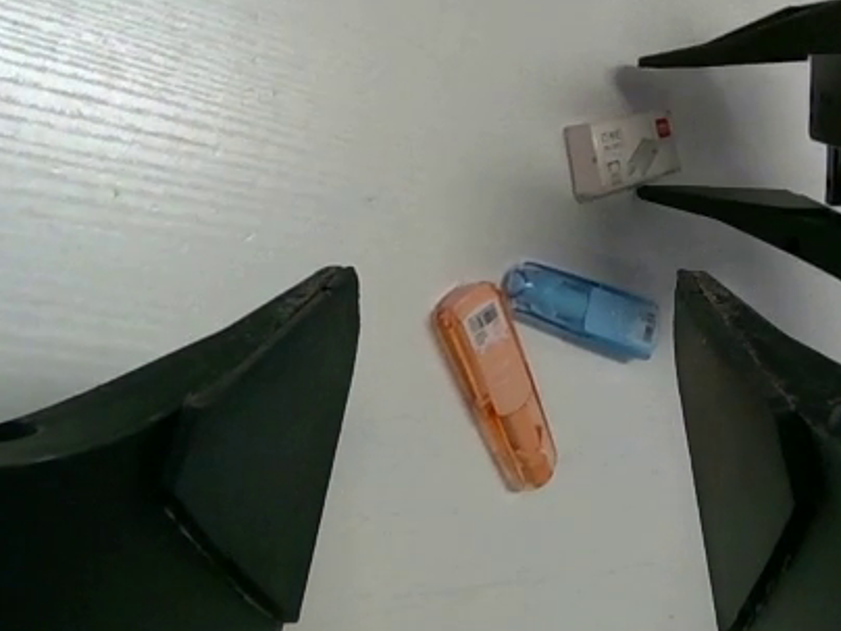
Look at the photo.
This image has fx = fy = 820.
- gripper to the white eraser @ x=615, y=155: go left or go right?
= right
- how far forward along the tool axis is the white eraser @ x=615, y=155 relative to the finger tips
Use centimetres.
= 15.1
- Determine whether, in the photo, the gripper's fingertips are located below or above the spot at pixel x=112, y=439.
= above
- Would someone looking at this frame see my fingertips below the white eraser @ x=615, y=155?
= yes
